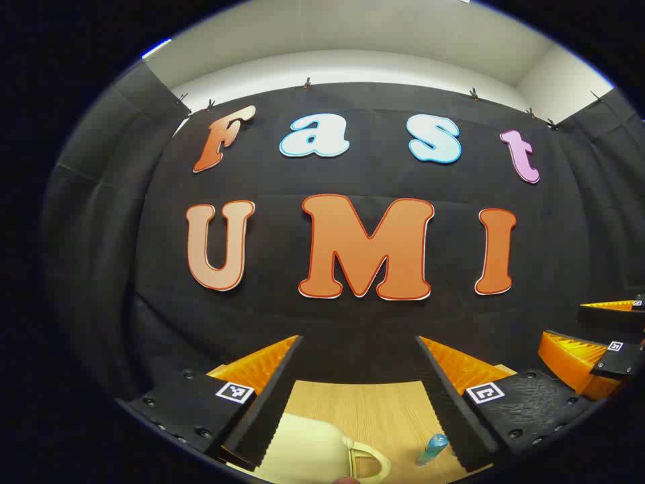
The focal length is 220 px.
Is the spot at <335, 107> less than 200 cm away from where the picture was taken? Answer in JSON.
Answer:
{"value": true}
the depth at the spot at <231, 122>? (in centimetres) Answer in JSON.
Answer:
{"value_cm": 72.1}
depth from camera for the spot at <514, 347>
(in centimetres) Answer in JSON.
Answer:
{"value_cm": 48.6}
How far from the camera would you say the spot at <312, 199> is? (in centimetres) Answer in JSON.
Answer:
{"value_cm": 62.9}
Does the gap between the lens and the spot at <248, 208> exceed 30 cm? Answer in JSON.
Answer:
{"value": true}
